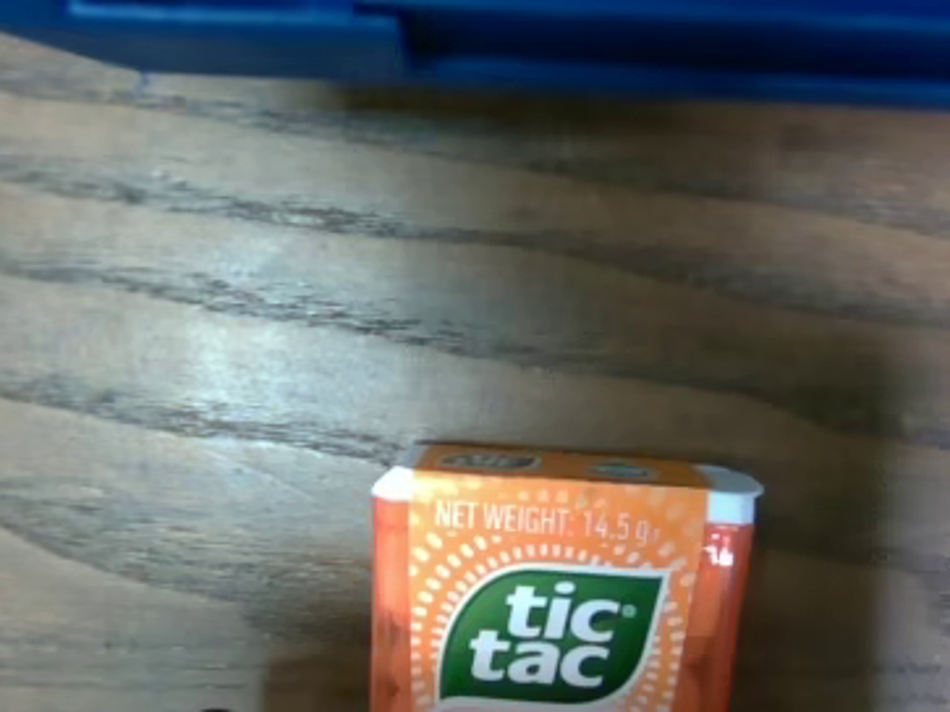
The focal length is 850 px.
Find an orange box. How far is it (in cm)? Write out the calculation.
Position in the image: (558, 556)
Opposite edges: (371, 684), (727, 691)
Size in pixels = √((727 − 371)² + (691 − 684)²) = 356 px
True size ≈ 3.7 cm
Distance = focal length × true size / size in pixels = 850 × 3.7 / 356 = 8.8 cm
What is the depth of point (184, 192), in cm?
9.3
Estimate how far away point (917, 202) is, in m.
0.090
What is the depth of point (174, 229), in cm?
9.3
